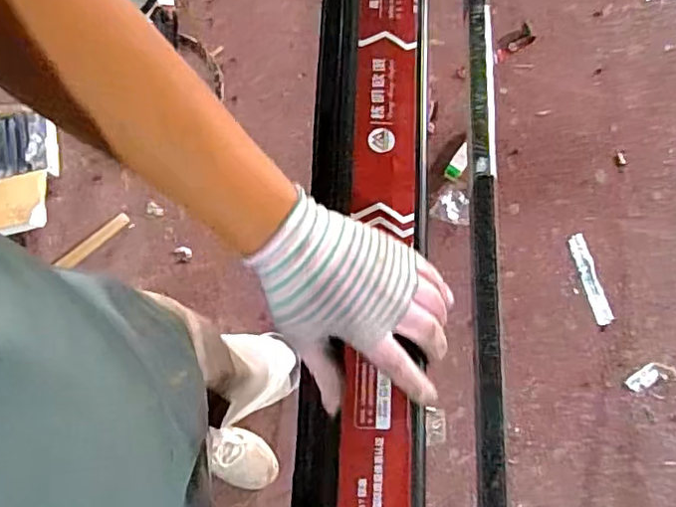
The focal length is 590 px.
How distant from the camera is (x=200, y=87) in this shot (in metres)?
0.375

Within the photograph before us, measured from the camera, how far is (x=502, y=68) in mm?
1663

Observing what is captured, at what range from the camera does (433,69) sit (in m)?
1.626

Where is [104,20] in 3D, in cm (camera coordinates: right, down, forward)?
(-12.9, -12.9, 33.0)

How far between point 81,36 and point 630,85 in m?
1.677

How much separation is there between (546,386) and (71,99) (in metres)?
1.306

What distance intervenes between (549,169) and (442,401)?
2.196 ft

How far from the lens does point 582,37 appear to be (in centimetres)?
170.0

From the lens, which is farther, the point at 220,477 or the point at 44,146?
the point at 44,146

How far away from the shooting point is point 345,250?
1.386ft

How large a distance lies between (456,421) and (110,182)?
3.442 ft

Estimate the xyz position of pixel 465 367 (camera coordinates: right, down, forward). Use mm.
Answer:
(310, 277, 1431)

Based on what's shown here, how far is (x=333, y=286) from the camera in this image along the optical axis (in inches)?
16.30

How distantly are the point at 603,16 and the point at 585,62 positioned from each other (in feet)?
0.535

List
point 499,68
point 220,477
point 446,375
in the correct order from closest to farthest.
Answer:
point 220,477 < point 446,375 < point 499,68

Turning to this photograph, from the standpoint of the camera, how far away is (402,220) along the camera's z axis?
477 mm

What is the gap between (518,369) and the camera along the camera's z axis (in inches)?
55.01

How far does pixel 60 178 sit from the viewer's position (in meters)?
1.516

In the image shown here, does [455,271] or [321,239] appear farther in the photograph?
[455,271]

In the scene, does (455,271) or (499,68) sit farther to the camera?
(499,68)

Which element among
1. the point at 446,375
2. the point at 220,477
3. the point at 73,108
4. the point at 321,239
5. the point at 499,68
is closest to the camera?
the point at 73,108

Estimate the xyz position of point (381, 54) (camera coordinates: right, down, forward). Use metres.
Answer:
(0.039, -0.175, 0.519)

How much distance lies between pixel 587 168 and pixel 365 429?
4.426ft
